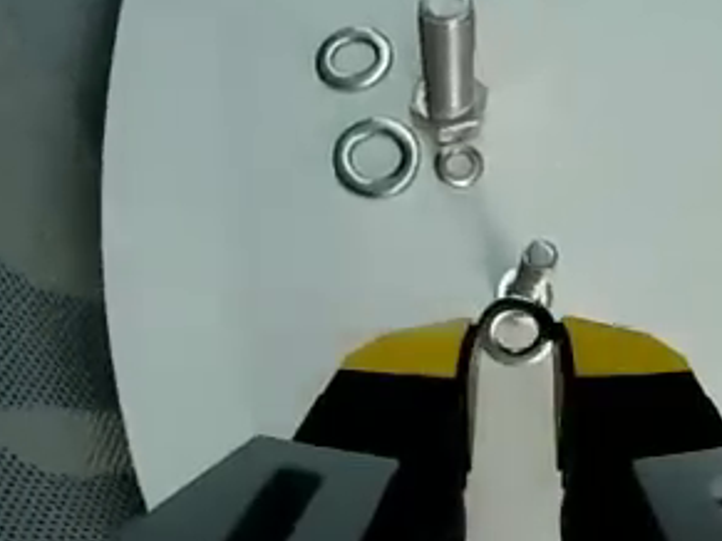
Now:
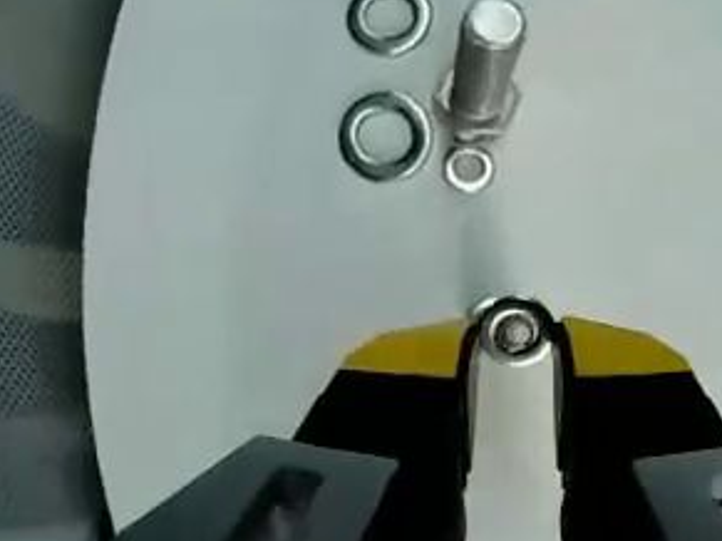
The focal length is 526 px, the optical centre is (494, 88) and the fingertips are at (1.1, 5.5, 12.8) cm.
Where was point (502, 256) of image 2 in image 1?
[505, 245]
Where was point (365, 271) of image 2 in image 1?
[383, 281]
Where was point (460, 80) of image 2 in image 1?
[430, 80]
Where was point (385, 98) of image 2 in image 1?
[368, 124]
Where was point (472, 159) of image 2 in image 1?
[460, 157]
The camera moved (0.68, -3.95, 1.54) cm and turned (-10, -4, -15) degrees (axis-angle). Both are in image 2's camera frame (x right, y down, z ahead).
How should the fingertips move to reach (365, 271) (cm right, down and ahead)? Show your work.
In image 1: (383, 281)
Lens distortion: large, but it has little effect on this depth
Without the rotation = (383, 281) rotated by (10, 4, 15) degrees = (392, 153)
Disparity in y = 153 - 271 = -118 px
Pixels from centre = 153 - 88 = 65 px
Depth = (focal length * move down - pixels from centre * move ahead) / disparity = (526 * (-3.95) - 65 * 1.54) / (-118) = (-2077.7 - 100.1) / (-118) = -2177.8 / (-118) = 18.5 cm
Right of the camera ≈ -4.8 cm
Down from the camera ≈ 6.9 cm
Offset = (right, down, depth) - fingertips = (-4.8, 6.9, 18.5) - (1.1, 5.5, 12.8) = (-5.9, 1.4, 5.7) cm
Between the fingers? no
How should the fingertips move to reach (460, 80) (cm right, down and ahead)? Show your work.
In image 1: (430, 80)
Lens distortion: small
Without the rotation = (430, 80) rotated by (10, 4, 15) degrees = (482, -24)
Disparity in y = -24 - 80 = -104 px
Pixels from centre = -24 - 88 = -112 px
Depth = (focal length * move down - pixels from centre * move ahead) / disparity = (526 * (-3.95) - (-112) * 1.54) / (-104) = (-2077.7 - (-172.48)) / (-104) = -1905.22 / (-104) = 18.3 cm
Right of the camera = (x - centre x) * depth / focal length = (460 - 494) * 18.3 / 526 = -1.2 cm
Down from the camera = (y - centre y) * depth / focal length = (80 - 88) * 18.3 / 526 = -0.3 cm
Offset = (right, down, depth) - fingertips = (-1.2, -0.3, 18.3) - (1.1, 5.5, 12.8) = (-2.3, -5.8, 5.5) cm
Between the fingers? no
